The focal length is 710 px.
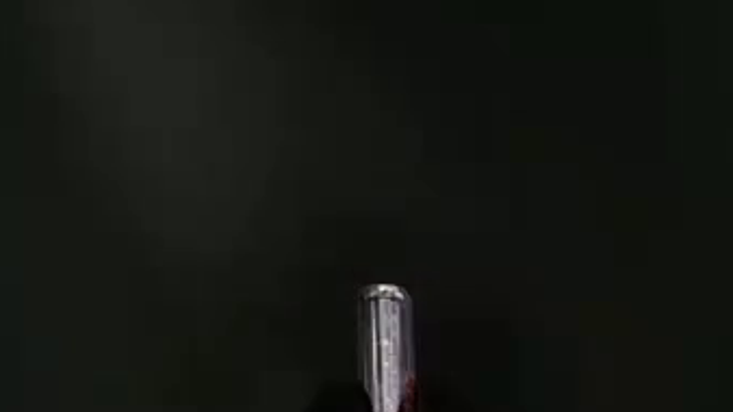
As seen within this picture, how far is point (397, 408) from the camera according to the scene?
3.68 inches

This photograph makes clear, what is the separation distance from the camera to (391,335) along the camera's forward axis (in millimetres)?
99

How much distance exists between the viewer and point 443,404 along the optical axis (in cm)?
9.1

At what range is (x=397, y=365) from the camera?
0.10m

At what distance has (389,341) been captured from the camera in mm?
99

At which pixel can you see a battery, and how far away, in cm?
(382, 367), 9.7 cm
